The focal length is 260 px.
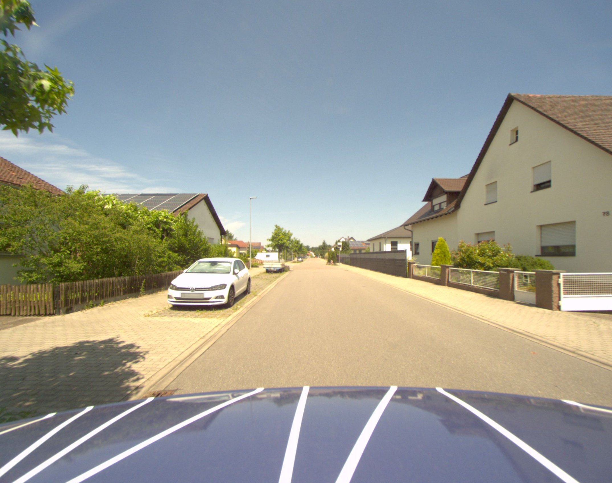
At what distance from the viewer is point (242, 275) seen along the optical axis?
933 centimetres

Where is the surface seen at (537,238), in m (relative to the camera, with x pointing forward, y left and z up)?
(11.39, -10.19, 0.10)

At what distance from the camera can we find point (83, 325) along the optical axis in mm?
5998

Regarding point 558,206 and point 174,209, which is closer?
point 558,206

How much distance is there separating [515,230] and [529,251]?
1.26m

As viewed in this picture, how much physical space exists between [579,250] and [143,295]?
643 inches

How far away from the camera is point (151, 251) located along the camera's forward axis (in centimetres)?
995

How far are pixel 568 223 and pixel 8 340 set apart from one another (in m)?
17.3

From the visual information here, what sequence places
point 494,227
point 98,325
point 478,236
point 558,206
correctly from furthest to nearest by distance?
point 478,236 > point 494,227 > point 558,206 > point 98,325

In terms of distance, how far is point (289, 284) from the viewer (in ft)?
47.8

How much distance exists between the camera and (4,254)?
24.2 feet

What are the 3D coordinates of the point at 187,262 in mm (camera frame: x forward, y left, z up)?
(14921, 6832, -1234)

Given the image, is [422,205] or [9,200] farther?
[422,205]

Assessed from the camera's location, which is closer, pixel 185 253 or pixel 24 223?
pixel 24 223

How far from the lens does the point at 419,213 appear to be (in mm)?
22459

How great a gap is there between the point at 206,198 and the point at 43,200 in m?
16.1

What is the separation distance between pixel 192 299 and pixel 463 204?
1660 centimetres

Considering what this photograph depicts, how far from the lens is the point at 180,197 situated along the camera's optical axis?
70.5 ft

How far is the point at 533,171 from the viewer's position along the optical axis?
1172 cm

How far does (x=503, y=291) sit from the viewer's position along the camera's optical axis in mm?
8352

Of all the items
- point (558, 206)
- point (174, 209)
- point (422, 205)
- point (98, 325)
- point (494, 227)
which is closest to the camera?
point (98, 325)

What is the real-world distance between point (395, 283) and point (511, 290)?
5.67m

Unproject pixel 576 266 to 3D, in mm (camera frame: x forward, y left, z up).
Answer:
(9709, -10207, -955)
